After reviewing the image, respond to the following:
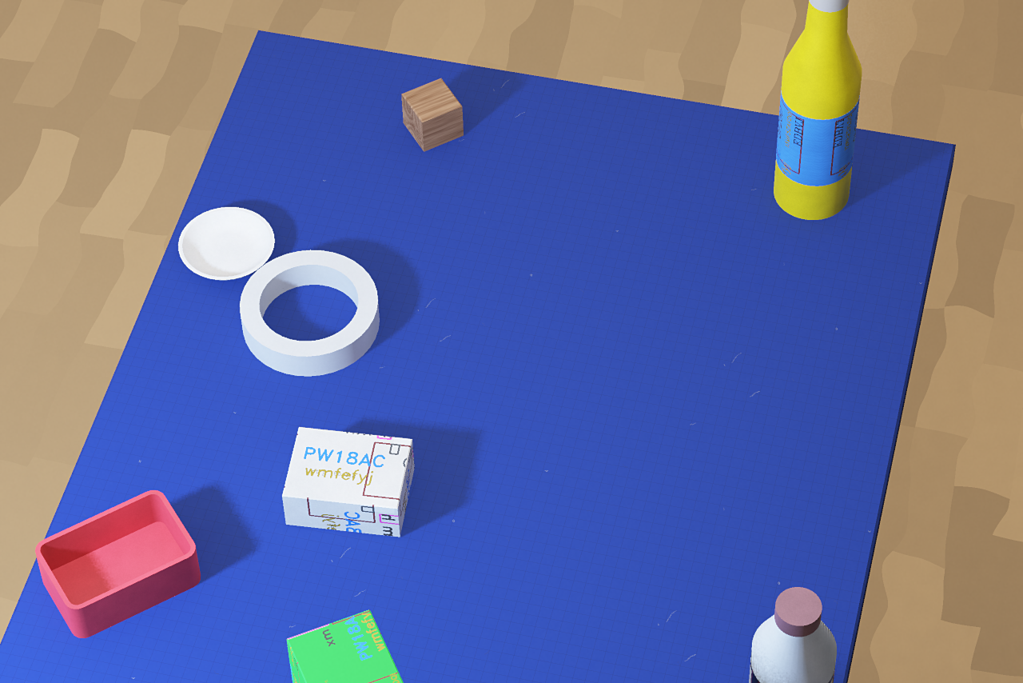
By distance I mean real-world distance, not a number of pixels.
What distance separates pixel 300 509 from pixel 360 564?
0.192 feet

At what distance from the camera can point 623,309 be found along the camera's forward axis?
7.347 ft

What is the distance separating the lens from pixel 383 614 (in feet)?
6.78

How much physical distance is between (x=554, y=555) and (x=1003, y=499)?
3.802 feet

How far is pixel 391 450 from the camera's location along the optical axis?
2.11m

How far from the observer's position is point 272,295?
7.370 ft

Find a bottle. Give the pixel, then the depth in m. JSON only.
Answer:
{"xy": [794, 642], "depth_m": 1.879}

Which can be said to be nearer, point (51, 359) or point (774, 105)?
point (51, 359)

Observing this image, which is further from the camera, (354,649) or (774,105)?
(774,105)

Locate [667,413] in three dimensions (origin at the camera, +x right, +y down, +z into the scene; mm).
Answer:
(117, 54, 2175)

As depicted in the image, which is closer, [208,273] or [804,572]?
[804,572]

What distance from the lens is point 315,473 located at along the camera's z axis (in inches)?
82.72

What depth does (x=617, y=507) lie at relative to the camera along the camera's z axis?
6.961ft

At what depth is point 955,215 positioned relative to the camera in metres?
3.40

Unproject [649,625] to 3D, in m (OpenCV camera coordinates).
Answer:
(0.098, 0.201, 2.057)

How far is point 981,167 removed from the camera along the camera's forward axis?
11.301ft

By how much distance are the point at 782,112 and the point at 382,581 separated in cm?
48.1

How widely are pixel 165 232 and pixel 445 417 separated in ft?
4.24
